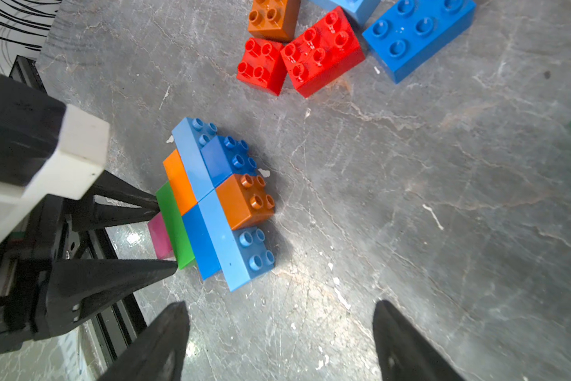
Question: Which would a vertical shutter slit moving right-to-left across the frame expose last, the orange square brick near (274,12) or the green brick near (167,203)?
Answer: The green brick.

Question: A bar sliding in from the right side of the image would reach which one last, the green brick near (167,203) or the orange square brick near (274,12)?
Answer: The green brick.

